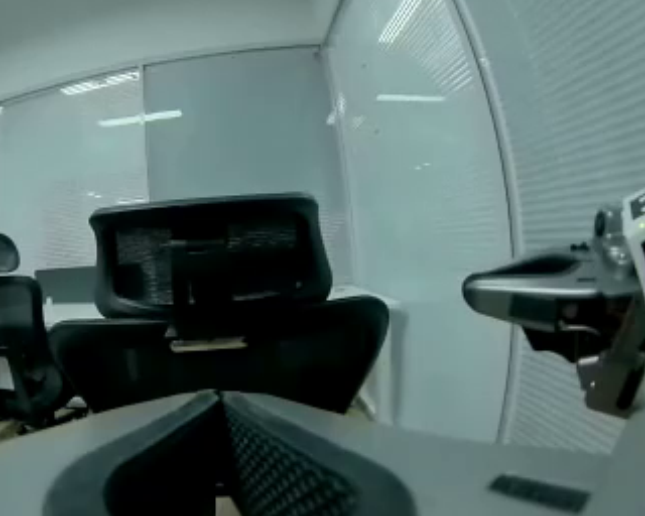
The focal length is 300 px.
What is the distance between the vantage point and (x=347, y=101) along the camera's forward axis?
1.78 m

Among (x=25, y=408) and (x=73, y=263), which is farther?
(x=73, y=263)

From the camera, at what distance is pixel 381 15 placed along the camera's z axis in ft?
4.06

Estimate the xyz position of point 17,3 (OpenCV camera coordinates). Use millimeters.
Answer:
(-2416, -2312, 1229)

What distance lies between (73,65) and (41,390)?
2.23 m

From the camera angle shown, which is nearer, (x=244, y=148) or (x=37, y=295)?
(x=37, y=295)

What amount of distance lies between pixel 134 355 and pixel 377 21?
1.66 m

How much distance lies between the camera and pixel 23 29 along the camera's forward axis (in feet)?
4.23

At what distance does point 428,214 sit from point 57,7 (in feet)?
10.08

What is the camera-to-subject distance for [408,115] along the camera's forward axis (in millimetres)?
1261

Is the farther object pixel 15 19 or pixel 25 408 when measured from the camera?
pixel 15 19

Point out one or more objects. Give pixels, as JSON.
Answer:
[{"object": "dark teardrop hollow", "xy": [220, 492]}]

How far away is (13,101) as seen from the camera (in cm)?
134.0

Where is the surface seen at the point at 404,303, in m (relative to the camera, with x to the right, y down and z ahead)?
(0.385, 0.211, 1.487)

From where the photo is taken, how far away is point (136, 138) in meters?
1.65

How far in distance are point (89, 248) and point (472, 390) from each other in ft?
7.15

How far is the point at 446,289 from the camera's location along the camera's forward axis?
1.19m

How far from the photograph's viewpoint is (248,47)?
1.82m
